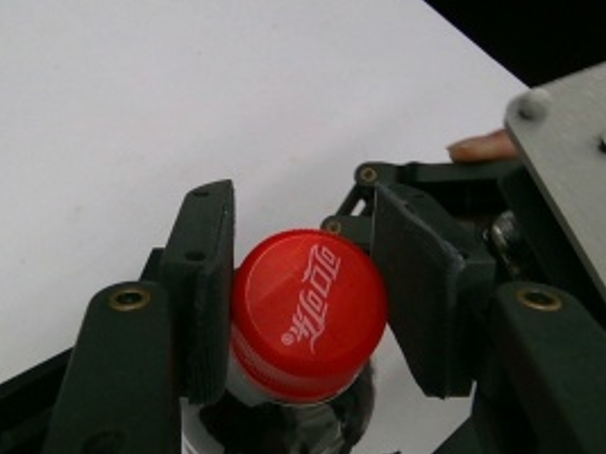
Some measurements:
<question>Which has more distance from the camera: the red cap at x=307, y=309 or the surface at x=173, y=135?</question>
<answer>the surface at x=173, y=135</answer>
<question>What's the 3D distance the red cap at x=307, y=309 to the surface at x=162, y=296, in inches?</question>
<answer>1.2 inches</answer>
<question>i need the depth for the surface at x=55, y=271
(in inches)</question>
<answer>10.9 inches</answer>
<question>Which one's nearer, the surface at x=502, y=23 or the surface at x=41, y=55?</question>
<answer>the surface at x=41, y=55</answer>
<question>the surface at x=573, y=80 or the surface at x=162, y=296 nearer to camera</question>
<answer>the surface at x=162, y=296</answer>
